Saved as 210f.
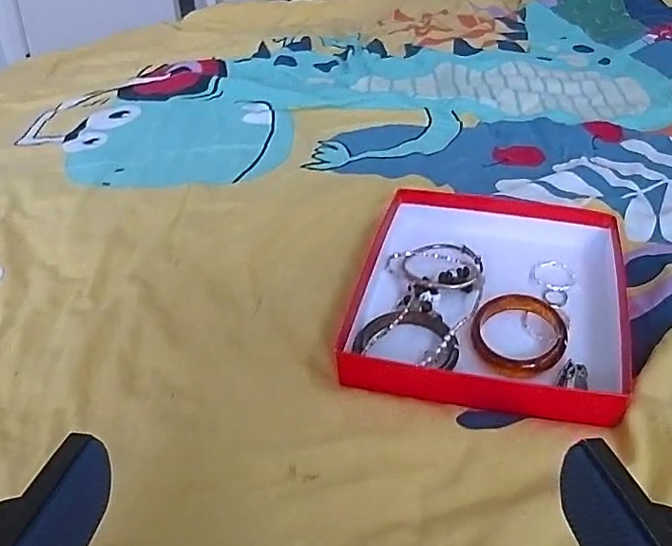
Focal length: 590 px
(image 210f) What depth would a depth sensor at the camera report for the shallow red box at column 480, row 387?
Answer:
Roughly 14.7in from the viewpoint.
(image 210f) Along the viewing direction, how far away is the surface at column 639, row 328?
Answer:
It's 16.0in away.
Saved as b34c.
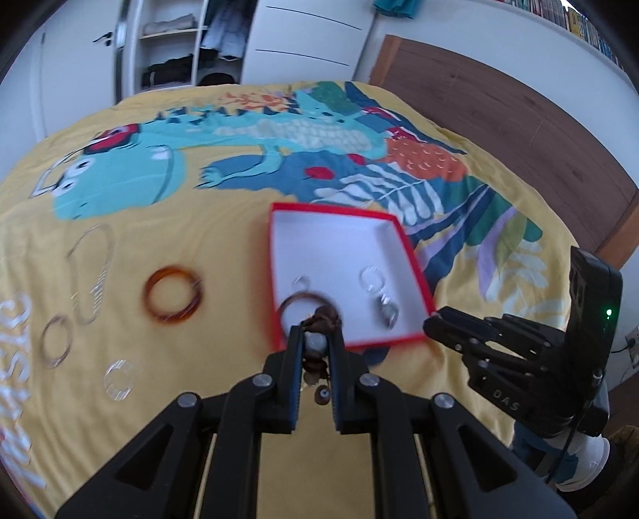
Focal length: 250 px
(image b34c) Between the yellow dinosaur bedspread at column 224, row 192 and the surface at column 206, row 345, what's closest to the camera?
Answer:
The surface at column 206, row 345 is nearer.
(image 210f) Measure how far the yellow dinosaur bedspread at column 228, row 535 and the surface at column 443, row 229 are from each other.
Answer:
Around 13.1in, point to point.
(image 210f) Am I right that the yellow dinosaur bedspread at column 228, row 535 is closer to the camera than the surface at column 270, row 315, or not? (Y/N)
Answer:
Y.
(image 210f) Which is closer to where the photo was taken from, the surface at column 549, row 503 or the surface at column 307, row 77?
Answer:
I'd say the surface at column 549, row 503.
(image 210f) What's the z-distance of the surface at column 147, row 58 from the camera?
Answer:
Its depth is about 42.9in.
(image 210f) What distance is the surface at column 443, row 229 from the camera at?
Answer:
Depth: 21.1in.
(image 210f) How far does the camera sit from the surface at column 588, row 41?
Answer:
That's 38.4in.
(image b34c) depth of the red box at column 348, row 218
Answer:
It's about 14.8in away.
